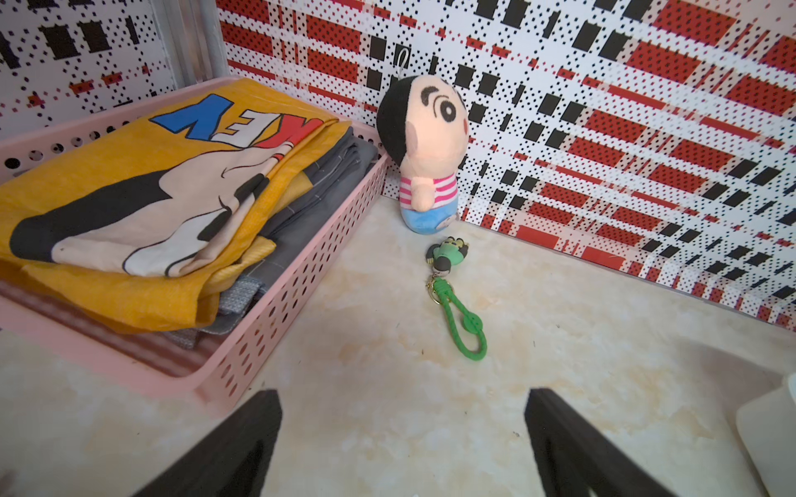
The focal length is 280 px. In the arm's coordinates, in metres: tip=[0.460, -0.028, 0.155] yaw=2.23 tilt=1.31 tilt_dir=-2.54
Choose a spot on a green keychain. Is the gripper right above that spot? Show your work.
Green keychain: at (463, 319)
Going straight down, the gripper lands at: (353, 490)
Gap right in the picture ≈ 0.099 m
Gap up in the picture ≈ 0.136 m
Picture right, in the arm's axes = (cos(yaw), sin(yaw)) = (cos(2.23), sin(2.23)) = (-0.612, 0.790)
Picture up, in the arm's axes = (-sin(yaw), cos(yaw)) = (-0.790, -0.612)
Move = gap right × picture right + gap up × picture up = 0.099 × (-0.612, 0.790) + 0.136 × (-0.790, -0.612) = (-0.168, -0.005) m
New position = tip + move = (0.460, -0.028) + (-0.168, -0.005) = (0.292, -0.033) m
Distance to move = √((-0.168)² + (-0.005)²) = 0.168 m
Lined up (within 0.02 m)? 0.168 ≥ 0.02, so no
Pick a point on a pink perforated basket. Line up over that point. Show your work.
Pink perforated basket: at (276, 319)
Going straight down, the gripper lands at: (353, 490)
Gap right in the picture ≈ -0.077 m
Gap up in the picture ≈ 0.090 m
Picture right, in the arm's axes = (cos(yaw), sin(yaw)) = (cos(2.23), sin(2.23)) = (-0.612, 0.790)
Picture up, in the arm's axes = (-sin(yaw), cos(yaw)) = (-0.790, -0.612)
Move = gap right × picture right + gap up × picture up = -0.077 × (-0.612, 0.790) + 0.090 × (-0.790, -0.612) = (-0.024, -0.116) m
New position = tip + move = (0.460, -0.028) + (-0.024, -0.116) = (0.436, -0.144) m
Distance to move = √((-0.024)² + (-0.116)²) = 0.118 m
Already lined up (within 0.02 m)? 0.118 ≥ 0.02, so no
